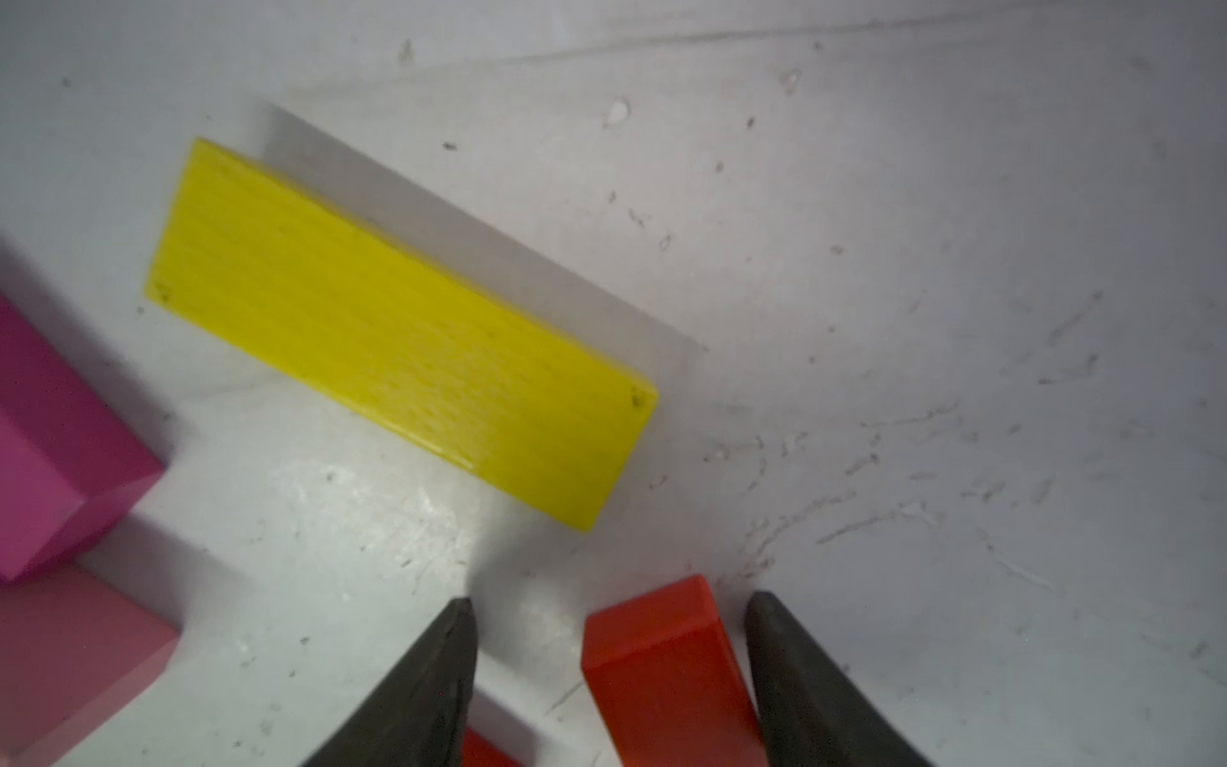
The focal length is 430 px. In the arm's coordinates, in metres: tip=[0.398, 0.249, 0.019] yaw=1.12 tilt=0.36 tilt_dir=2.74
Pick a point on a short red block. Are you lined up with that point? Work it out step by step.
Short red block: pixel (663, 663)
Going straight down, the gripper lands at: (608, 621)
Gap right in the image ≈ 0.011 m
Gap up in the image ≈ -0.001 m
Image right, in the arm's axes = (cos(yaw), sin(yaw)) = (cos(1.12), sin(1.12)) = (0.436, 0.900)
Image up, in the arm's axes = (-sin(yaw), cos(yaw)) = (-0.900, 0.436)
Move = gap right × image right + gap up × image up = 0.011 × (0.436, 0.900) + (-0.001) × (-0.900, 0.436) = (0.006, 0.009) m
Target = tip + move = (0.398, 0.249) + (0.006, 0.009) = (0.404, 0.258) m
Distance to move = √(0.006² + 0.009²) = 0.011 m
Lined up (within 0.02 m)? 0.011 < 0.02, so yes
